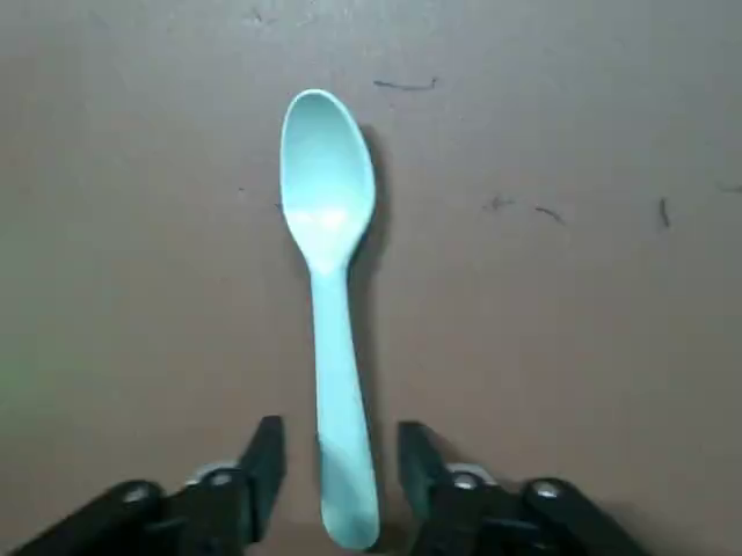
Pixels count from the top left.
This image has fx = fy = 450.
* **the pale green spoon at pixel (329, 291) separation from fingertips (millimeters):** 53
